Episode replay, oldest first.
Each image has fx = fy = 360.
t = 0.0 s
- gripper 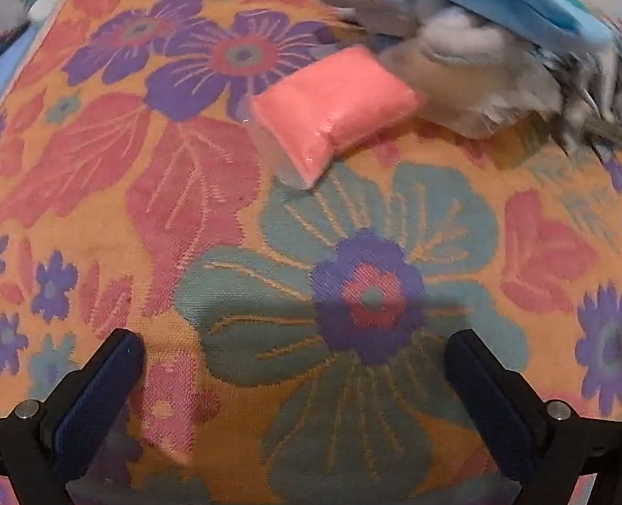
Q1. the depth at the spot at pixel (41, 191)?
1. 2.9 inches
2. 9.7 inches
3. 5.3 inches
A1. 3

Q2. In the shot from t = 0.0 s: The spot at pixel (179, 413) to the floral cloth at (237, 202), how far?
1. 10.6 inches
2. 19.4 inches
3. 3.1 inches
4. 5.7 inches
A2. 3

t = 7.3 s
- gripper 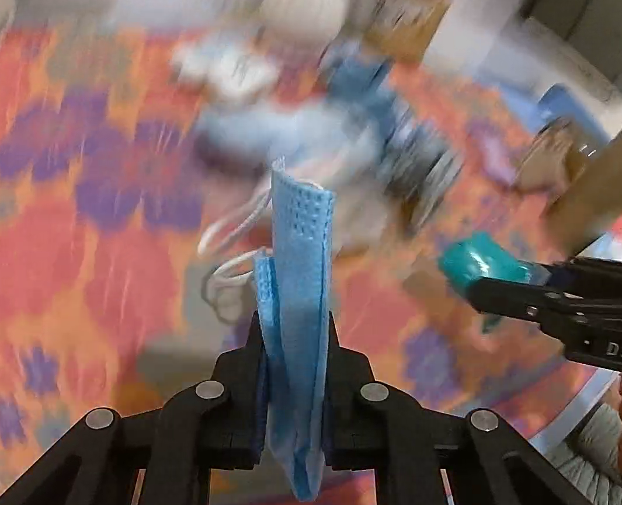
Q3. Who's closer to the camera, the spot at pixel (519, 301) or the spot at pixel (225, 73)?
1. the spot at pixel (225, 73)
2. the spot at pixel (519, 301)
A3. 2

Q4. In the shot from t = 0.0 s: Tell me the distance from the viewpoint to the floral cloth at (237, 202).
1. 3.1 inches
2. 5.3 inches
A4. 2

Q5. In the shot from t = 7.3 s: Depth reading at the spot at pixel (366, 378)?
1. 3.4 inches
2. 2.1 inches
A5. 1

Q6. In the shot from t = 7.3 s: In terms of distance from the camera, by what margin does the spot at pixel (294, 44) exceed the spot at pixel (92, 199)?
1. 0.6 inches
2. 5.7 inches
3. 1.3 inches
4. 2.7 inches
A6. 2

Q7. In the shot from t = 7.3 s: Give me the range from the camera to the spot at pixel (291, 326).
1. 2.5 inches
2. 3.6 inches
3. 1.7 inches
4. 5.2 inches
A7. 2

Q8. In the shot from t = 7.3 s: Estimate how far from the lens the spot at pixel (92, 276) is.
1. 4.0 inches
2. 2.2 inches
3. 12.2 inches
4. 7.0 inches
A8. 4

